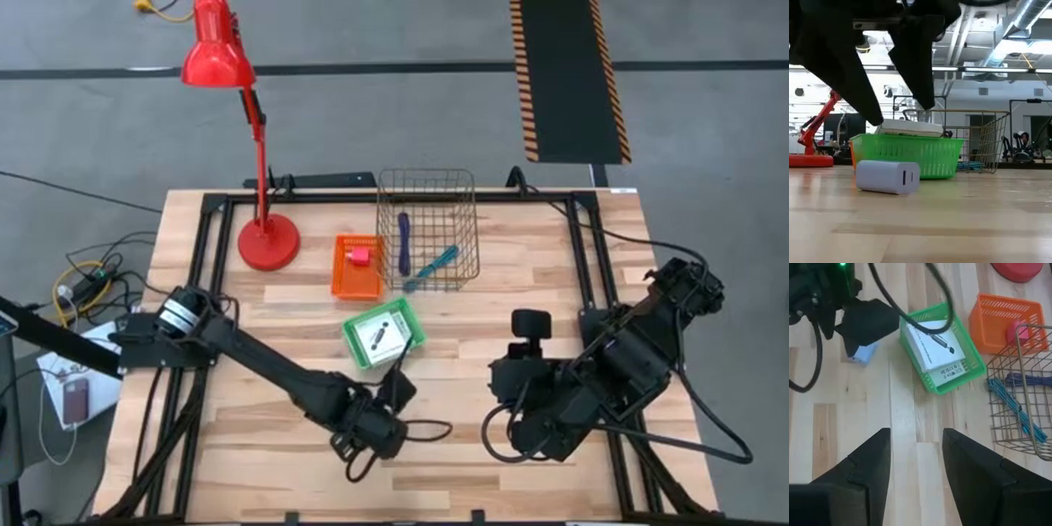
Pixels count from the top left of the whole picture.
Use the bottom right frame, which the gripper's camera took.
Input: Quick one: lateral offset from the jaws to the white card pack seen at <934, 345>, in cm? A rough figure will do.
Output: Estimate: 6cm right.
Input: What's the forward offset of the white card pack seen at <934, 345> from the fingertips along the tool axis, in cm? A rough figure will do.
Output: Estimated 31cm.
